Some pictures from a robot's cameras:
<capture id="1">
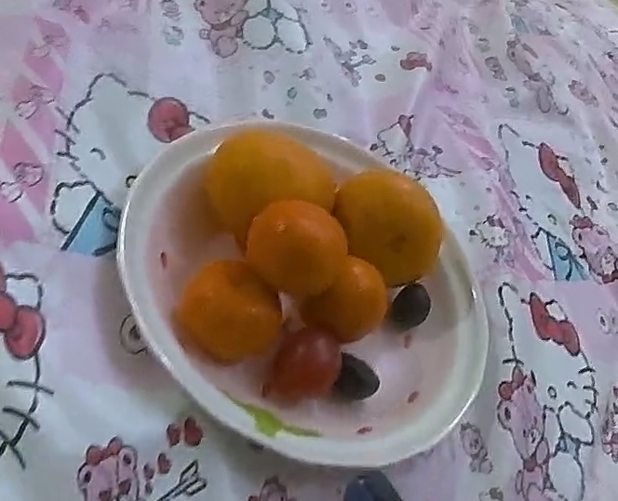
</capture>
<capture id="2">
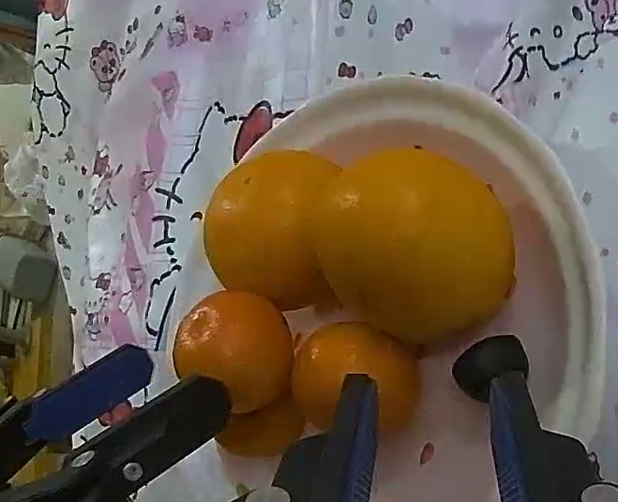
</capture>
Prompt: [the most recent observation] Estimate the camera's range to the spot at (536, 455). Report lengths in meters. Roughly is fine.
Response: 0.08 m

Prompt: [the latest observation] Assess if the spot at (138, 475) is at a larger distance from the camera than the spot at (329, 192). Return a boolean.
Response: False

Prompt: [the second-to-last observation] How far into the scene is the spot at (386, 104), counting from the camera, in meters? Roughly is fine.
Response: 0.42 m

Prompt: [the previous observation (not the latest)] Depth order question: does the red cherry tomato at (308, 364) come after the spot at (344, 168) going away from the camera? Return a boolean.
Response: False

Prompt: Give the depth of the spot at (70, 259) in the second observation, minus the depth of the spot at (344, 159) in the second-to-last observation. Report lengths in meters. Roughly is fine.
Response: 0.11 m

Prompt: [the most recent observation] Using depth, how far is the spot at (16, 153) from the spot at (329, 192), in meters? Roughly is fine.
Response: 2.01 m

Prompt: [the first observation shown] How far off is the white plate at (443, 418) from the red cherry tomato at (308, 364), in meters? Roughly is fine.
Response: 0.07 m

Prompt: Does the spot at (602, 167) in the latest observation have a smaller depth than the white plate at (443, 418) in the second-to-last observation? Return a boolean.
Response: True

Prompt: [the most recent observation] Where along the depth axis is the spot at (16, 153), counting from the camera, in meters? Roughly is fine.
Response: 1.86 m

